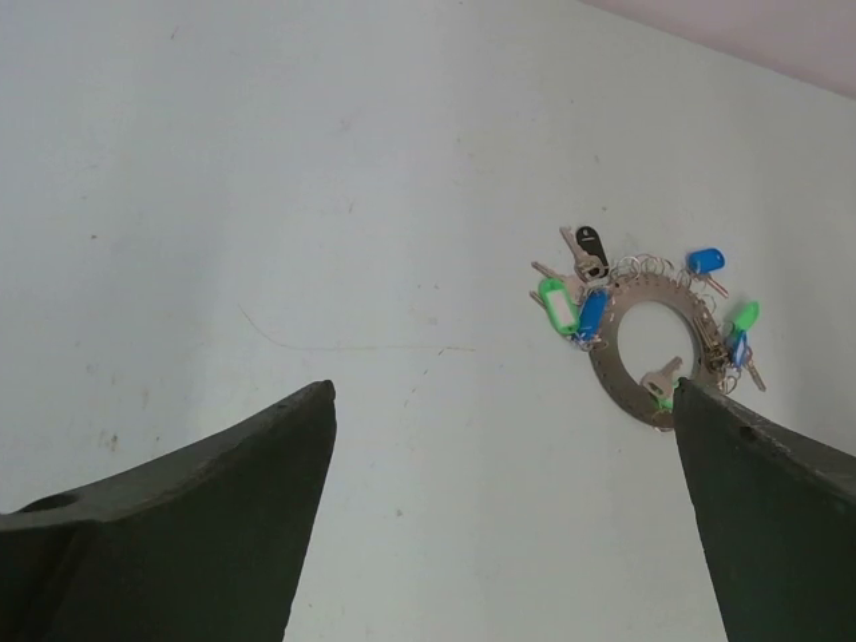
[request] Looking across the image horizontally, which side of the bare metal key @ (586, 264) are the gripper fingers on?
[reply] left
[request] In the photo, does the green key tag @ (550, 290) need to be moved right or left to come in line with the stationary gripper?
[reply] left
